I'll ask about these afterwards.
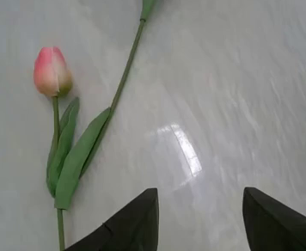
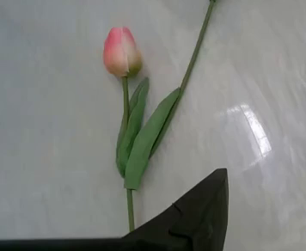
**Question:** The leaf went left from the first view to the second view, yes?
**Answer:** no

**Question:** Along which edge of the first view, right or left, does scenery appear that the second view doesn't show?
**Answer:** right

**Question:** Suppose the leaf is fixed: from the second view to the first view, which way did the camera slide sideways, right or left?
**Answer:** right

